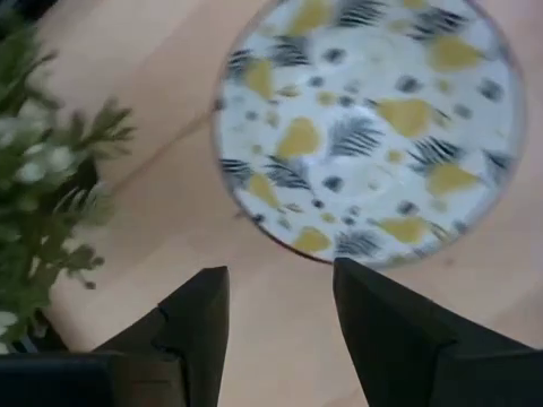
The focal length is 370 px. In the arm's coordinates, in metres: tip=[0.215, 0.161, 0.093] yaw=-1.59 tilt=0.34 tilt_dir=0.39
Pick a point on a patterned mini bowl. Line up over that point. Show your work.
Patterned mini bowl: at (370, 119)
Spot straight below the gripper: (284, 241)
Gap right in the image ~ 0.044 m
Gap up in the image ~ 0.061 m
Image right, in the arm's axes = (cos(yaw), sin(yaw)) = (cos(-1.59), sin(-1.59)) = (-0.019, -1.000)
Image up, in the arm's axes = (-sin(yaw), cos(yaw)) = (1.000, -0.019)
Move = gap right * image right + gap up * image up = 0.044 * (-0.019, -1.000) + 0.061 * (1.000, -0.019) = (0.060, -0.045) m
Target = tip + move = (0.215, 0.161) + (0.060, -0.045) = (0.275, 0.116) m
Length of the move = sqrt(0.060**2 + (-0.045)**2) = 0.075 m
Already lined up (within 0.02 m)? 0.075 >= 0.02, so no
